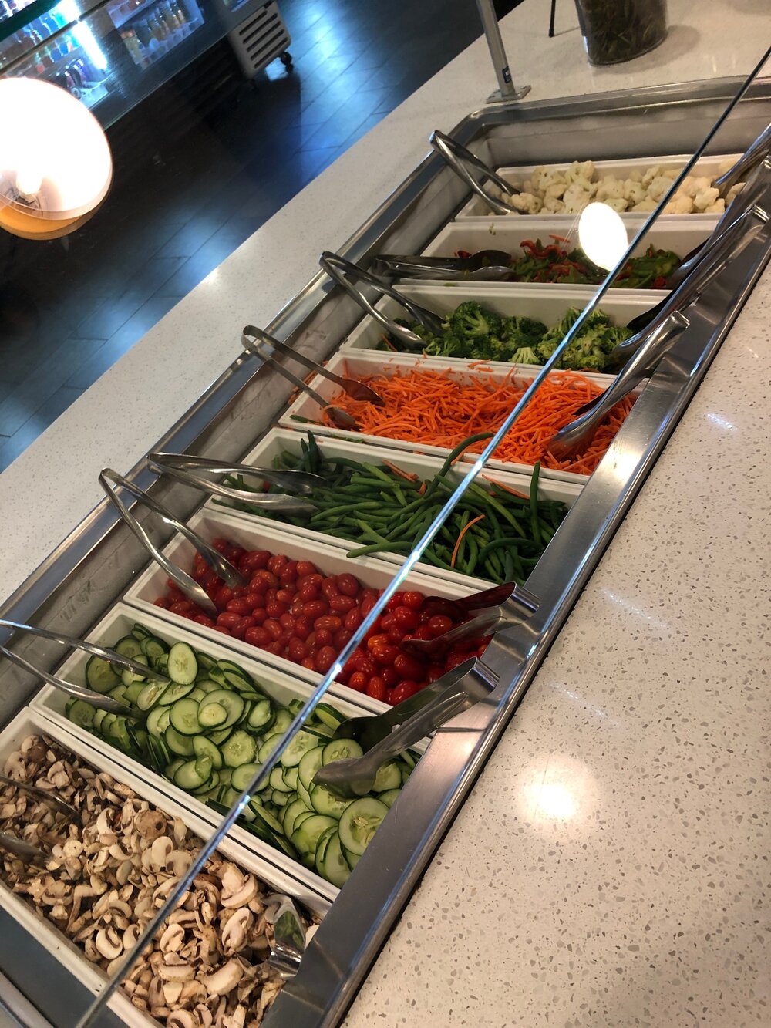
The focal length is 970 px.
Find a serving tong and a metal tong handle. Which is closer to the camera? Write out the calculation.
Serving tong: at (409, 727), depth ≈ 95.3 cm
Metal tong handle: at (230, 490), depth ≈ 126.8 cm
Depths: 95.3 < 126.8
Answer: serving tong
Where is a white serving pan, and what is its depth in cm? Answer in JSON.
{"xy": [375, 456], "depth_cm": 117.5}
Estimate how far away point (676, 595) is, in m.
1.050
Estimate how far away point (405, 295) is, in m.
1.424
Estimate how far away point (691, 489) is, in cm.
112.8
